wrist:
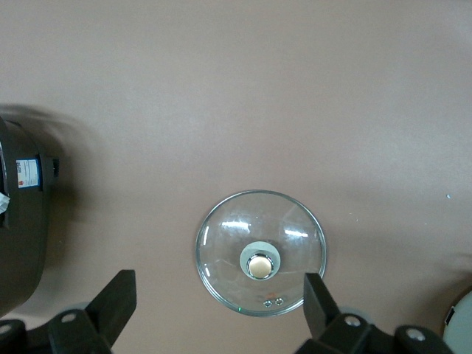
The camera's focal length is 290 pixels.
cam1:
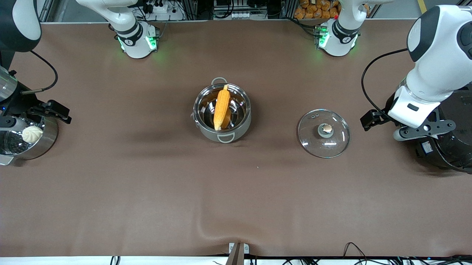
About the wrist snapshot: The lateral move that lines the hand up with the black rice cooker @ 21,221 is 32.9 centimeters to the left.
